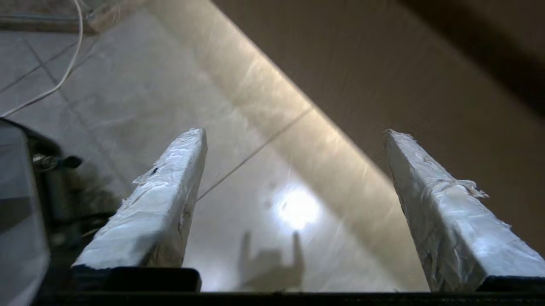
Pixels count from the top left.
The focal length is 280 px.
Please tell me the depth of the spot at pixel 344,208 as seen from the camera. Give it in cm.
about 58.7 cm
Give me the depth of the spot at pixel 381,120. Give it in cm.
about 34.5 cm
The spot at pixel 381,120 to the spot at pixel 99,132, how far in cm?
about 65.7 cm
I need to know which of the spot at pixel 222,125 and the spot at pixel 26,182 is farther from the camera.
the spot at pixel 222,125
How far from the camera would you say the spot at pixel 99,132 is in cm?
about 67.4 cm
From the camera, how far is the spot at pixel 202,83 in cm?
about 69.4 cm
